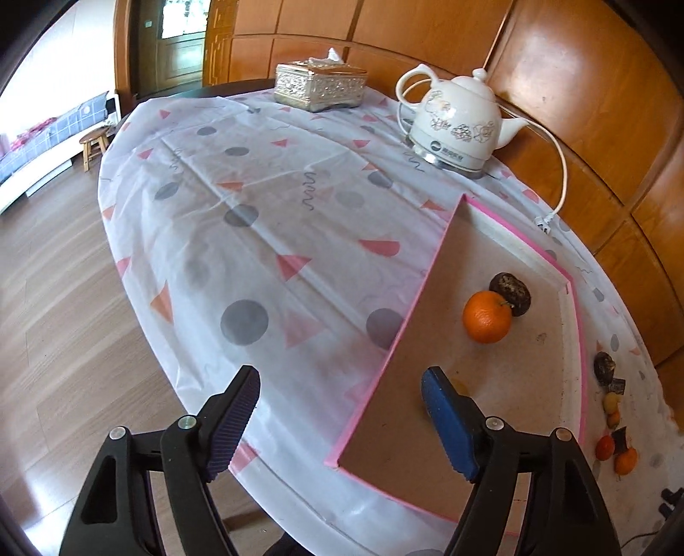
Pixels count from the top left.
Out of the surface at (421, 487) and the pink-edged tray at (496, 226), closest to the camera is the surface at (421, 487).
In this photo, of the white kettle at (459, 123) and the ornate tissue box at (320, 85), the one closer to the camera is the white kettle.
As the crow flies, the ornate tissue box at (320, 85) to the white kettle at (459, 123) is 27.0 cm.
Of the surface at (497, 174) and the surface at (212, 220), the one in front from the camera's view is the surface at (212, 220).
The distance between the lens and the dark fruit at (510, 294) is 19.7 cm.
